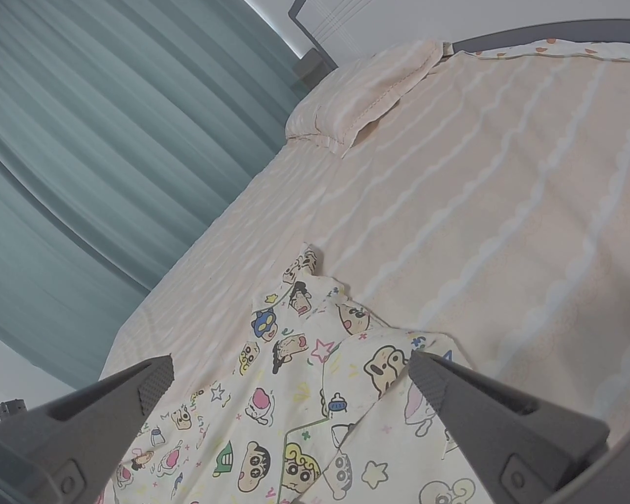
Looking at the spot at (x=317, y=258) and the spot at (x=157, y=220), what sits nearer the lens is the spot at (x=317, y=258).
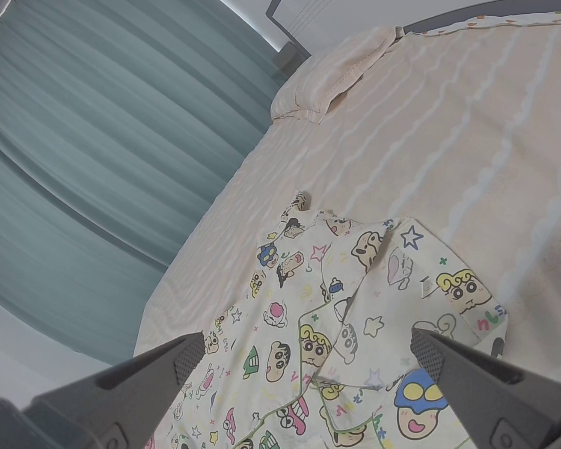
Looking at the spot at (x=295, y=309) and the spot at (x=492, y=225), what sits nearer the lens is the spot at (x=492, y=225).
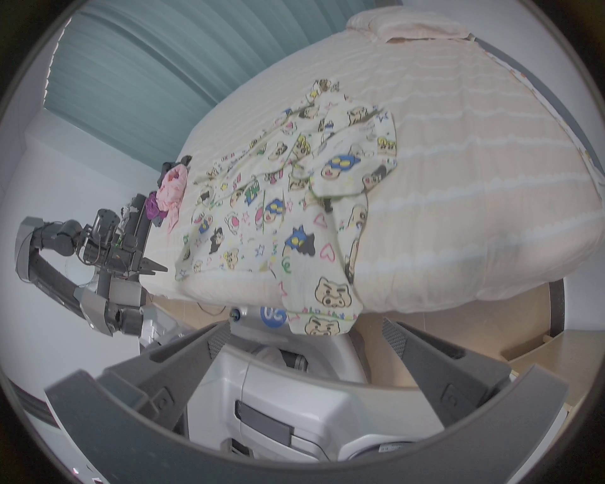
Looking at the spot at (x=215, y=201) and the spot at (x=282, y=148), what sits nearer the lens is the spot at (x=282, y=148).
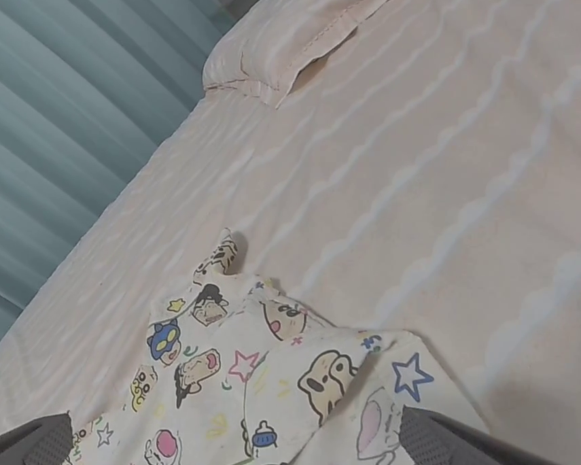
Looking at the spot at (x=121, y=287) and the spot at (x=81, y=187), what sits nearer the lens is the spot at (x=121, y=287).
